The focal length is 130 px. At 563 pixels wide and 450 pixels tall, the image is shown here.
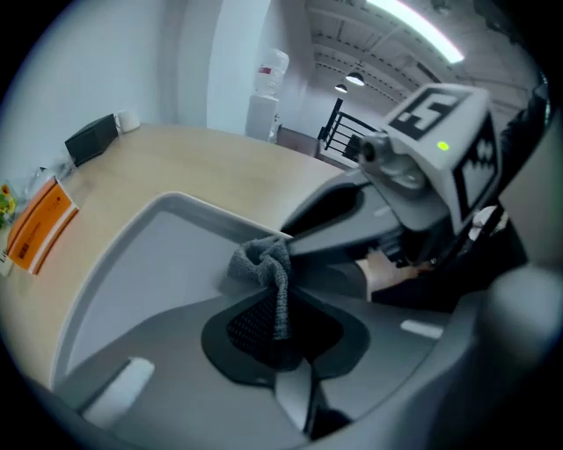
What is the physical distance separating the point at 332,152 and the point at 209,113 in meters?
2.895

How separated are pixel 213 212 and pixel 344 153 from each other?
139.39 inches

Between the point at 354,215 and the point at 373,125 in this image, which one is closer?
the point at 354,215

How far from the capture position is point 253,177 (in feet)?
0.767

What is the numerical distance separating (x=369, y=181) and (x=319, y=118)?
424.6 centimetres

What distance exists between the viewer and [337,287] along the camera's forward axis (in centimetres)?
12.9

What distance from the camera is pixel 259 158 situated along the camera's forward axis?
0.282 m

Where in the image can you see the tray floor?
(149, 264)

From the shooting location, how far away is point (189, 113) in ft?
1.864

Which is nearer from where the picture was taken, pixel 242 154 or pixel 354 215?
pixel 354 215

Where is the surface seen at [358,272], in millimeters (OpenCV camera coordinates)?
(86, 56, 130)

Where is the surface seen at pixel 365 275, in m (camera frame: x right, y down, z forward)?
(0.093, 0.059, 0.127)

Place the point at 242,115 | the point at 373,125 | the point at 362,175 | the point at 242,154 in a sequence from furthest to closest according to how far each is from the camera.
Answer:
the point at 373,125 → the point at 242,115 → the point at 242,154 → the point at 362,175

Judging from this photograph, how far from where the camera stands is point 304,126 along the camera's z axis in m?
3.286

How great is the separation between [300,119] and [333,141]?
4.125 feet

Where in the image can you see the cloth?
(262, 262)

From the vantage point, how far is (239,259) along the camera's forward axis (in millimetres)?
118

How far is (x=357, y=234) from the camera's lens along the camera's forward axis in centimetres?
8.1

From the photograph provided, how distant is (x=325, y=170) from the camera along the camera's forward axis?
33.0cm
